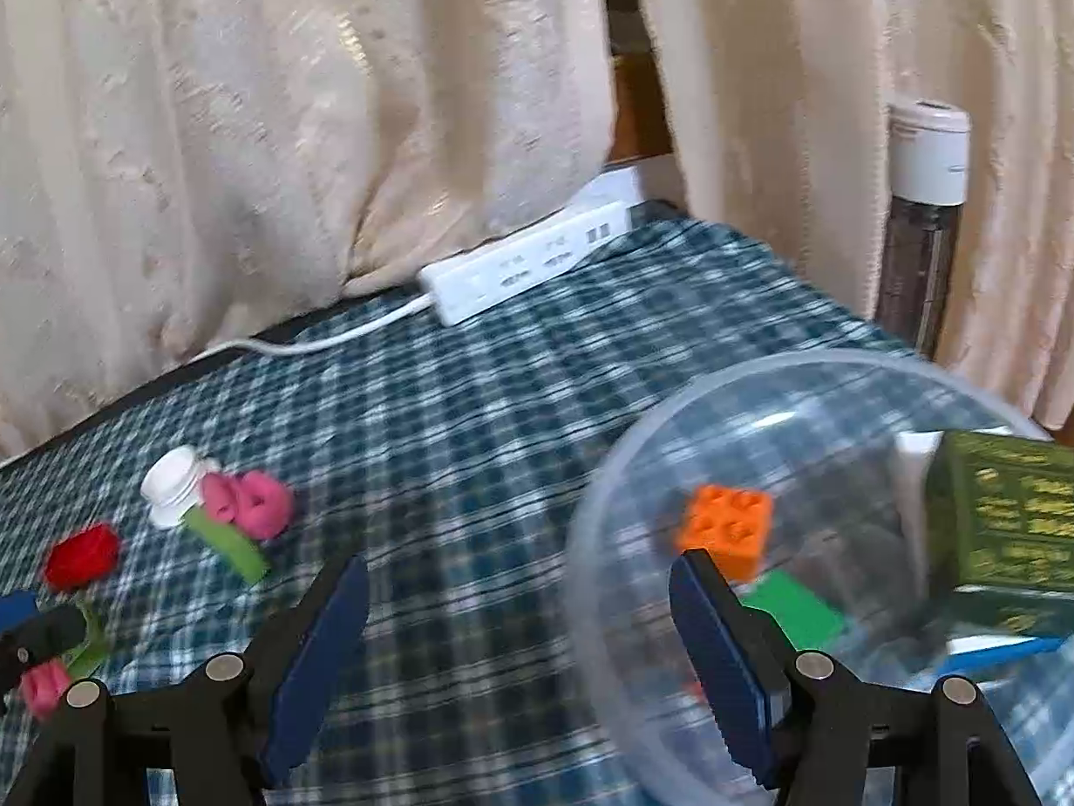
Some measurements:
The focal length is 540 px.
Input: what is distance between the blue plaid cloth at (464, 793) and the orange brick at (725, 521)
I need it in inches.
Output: 5.6 in
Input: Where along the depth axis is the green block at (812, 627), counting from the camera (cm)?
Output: 14.2 cm
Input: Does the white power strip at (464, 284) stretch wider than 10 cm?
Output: no
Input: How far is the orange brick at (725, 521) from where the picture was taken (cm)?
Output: 19.6 cm
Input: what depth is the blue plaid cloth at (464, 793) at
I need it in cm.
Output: 15.5 cm
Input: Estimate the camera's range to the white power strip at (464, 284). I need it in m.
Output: 0.404 m
